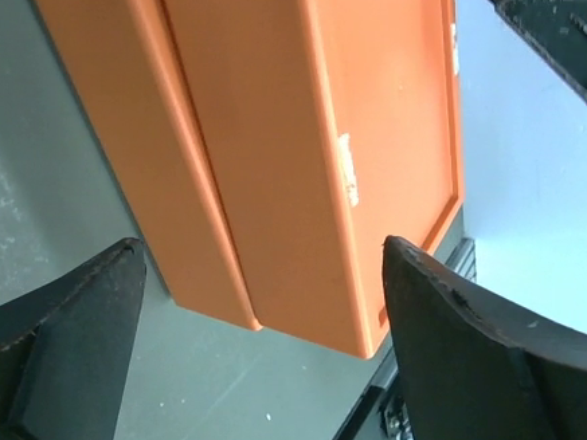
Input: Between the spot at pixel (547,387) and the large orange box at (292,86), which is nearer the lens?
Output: the spot at pixel (547,387)
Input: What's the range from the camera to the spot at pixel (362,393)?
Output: roughly 25.5 in
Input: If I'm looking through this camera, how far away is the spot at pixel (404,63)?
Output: roughly 10.6 in
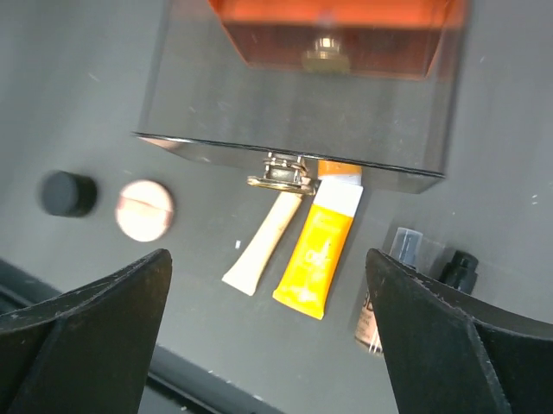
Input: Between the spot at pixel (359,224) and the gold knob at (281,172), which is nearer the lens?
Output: the gold knob at (281,172)
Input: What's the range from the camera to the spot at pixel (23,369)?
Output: roughly 2.4 in
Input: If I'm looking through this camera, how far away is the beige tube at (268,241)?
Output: roughly 11.6 in
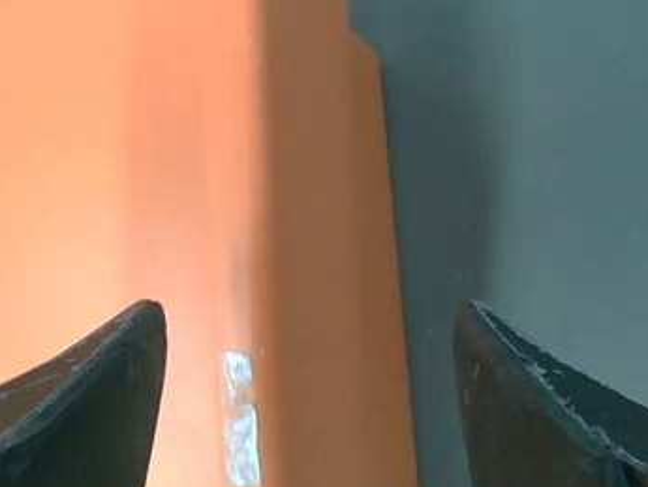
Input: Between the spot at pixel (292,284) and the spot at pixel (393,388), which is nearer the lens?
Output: the spot at pixel (292,284)
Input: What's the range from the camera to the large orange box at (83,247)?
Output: roughly 7.8 in
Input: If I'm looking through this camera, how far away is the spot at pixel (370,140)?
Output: roughly 11.0 in
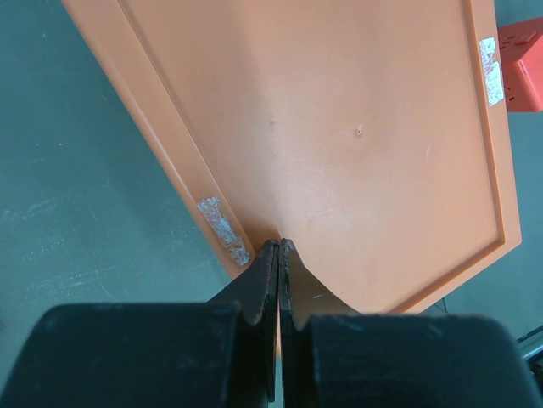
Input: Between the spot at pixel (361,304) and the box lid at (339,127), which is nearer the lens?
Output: the box lid at (339,127)
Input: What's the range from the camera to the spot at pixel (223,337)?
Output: roughly 1.3 in
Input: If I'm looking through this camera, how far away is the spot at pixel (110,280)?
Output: roughly 10.7 in
